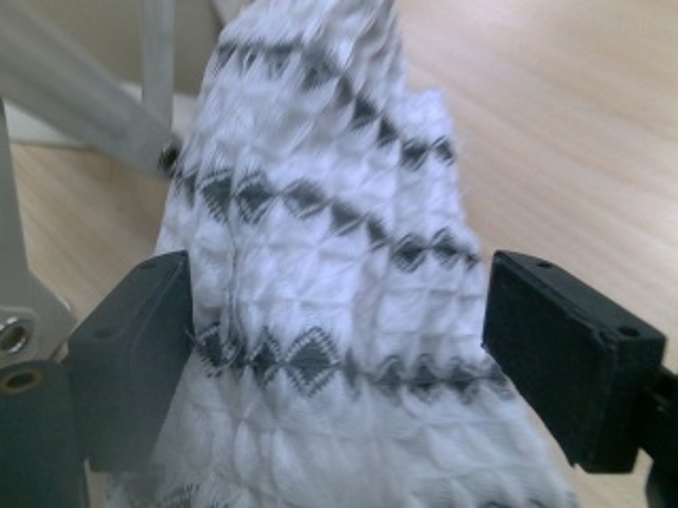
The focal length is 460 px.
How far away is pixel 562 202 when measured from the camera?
169 millimetres

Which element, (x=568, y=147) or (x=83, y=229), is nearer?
(x=83, y=229)

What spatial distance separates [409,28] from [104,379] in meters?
0.211

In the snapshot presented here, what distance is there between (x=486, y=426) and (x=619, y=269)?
0.087 m

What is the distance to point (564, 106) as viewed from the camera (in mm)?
196

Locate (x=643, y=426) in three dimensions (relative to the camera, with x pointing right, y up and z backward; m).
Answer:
(0.044, -0.025, -0.071)

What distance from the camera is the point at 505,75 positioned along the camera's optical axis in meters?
0.205

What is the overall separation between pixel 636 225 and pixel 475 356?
0.095m

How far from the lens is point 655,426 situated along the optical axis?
68mm

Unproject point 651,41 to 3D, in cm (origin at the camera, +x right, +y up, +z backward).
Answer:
(14.3, 9.8, -22.4)

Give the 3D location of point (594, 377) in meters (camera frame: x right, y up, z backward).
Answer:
(0.037, -0.018, -0.071)

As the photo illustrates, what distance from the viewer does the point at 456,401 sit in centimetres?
10.2

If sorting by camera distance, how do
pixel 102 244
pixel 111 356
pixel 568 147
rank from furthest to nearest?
pixel 568 147 → pixel 102 244 → pixel 111 356

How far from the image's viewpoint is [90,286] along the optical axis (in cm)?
13.7

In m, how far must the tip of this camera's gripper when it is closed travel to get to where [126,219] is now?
0.083

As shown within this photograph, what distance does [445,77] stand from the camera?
202 millimetres

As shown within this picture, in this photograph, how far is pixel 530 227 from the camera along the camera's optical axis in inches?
6.39

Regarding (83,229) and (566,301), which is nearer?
(566,301)

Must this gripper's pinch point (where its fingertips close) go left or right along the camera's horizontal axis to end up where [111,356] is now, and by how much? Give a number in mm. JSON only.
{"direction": "left", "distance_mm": 30}

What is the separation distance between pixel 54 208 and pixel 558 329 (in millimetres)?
156

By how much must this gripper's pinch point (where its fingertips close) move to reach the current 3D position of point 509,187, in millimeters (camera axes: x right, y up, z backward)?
(62, 30, -59)

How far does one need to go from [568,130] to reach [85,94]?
175mm

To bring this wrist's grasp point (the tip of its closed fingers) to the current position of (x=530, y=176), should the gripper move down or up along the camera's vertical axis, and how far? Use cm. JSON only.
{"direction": "up", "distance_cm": 3.5}

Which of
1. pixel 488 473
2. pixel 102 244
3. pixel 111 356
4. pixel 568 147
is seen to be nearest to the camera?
pixel 111 356

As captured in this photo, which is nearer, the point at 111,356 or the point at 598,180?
the point at 111,356

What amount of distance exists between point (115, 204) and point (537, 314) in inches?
5.33

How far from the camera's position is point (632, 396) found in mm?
70
